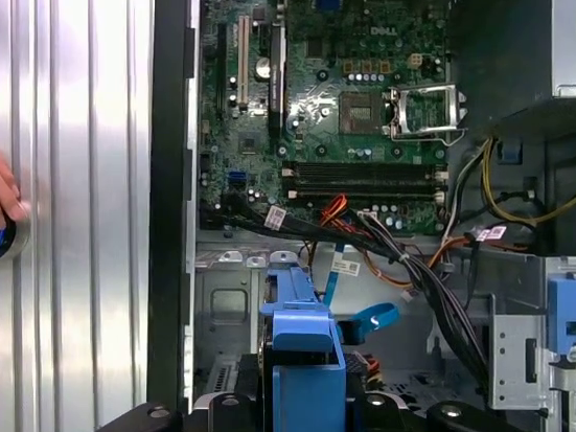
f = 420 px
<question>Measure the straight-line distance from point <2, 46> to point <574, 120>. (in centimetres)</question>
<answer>54.2 centimetres</answer>
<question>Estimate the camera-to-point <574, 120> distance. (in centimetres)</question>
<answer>34.1 centimetres</answer>
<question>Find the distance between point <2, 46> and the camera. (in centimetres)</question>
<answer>41.3 centimetres</answer>
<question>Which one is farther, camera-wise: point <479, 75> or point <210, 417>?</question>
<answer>point <479, 75></answer>
